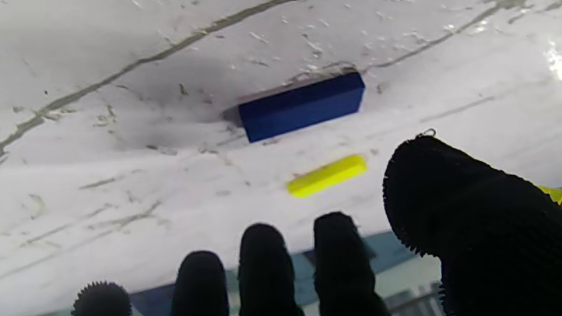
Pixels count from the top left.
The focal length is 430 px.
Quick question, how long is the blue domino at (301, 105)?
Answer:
In real life, the blue domino at (301, 105) is about 44 mm long.
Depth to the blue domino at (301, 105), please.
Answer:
In this image, the depth of the blue domino at (301, 105) is roughly 144 mm.
